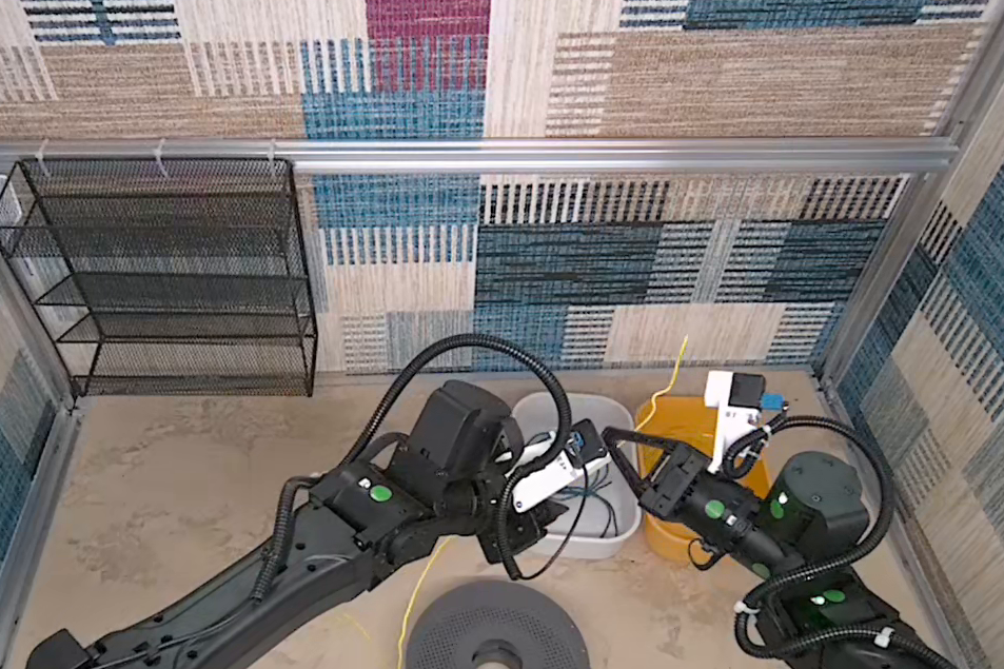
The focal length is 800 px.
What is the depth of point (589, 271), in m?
1.151
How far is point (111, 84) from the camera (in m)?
0.910
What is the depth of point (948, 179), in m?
1.002
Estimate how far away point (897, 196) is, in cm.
106.7
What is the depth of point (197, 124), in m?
0.954
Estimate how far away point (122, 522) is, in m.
1.068
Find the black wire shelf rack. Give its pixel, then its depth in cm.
(146, 277), 112.3 cm
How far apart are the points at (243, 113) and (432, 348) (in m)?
0.506
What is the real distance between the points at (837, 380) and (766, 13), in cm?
61.1
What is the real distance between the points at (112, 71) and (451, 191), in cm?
42.3
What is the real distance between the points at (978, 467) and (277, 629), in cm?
89.2
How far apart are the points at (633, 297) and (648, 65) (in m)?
0.351
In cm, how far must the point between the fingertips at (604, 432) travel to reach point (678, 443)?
7.7
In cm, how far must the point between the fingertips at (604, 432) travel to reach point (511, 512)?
14.1
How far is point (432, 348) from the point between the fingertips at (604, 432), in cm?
22.5
